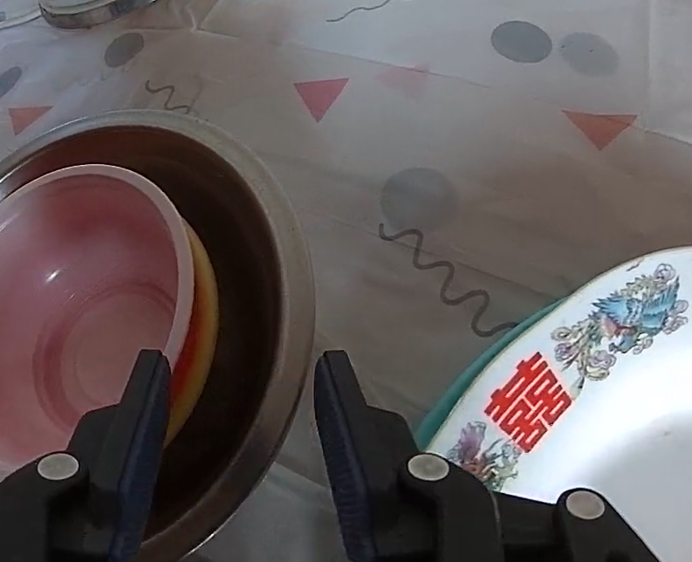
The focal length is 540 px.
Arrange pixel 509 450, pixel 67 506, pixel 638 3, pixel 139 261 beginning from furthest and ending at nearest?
pixel 638 3 > pixel 139 261 > pixel 509 450 > pixel 67 506

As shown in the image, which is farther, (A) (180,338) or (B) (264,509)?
(B) (264,509)

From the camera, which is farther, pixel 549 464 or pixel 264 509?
pixel 264 509

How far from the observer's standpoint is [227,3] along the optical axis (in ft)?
0.92

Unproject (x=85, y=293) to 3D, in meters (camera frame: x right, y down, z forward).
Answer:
(-0.107, 0.007, 0.205)

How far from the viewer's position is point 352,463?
0.294 feet

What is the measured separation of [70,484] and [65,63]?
1.019 feet

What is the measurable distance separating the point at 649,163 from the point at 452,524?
0.19 metres

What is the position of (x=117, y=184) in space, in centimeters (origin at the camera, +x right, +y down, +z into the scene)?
(-7.7, -3.2, 16.8)

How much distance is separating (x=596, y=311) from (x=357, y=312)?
0.09 m

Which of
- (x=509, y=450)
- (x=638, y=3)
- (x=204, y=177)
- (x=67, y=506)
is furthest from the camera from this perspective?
(x=638, y=3)

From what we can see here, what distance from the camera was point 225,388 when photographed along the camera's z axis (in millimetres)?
149

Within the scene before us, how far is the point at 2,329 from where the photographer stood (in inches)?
7.21

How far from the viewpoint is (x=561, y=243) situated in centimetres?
19.6

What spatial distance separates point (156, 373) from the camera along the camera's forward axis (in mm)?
106

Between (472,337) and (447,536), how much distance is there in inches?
4.85

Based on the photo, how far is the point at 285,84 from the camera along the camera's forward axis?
24.9 centimetres

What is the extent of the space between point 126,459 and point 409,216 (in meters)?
0.15

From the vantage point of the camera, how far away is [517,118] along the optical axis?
220 mm

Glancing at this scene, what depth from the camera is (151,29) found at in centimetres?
28.6

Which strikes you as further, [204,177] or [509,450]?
[204,177]

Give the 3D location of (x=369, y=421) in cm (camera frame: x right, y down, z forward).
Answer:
(0.5, 2.7, 10.0)

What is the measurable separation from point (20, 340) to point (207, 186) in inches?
4.10
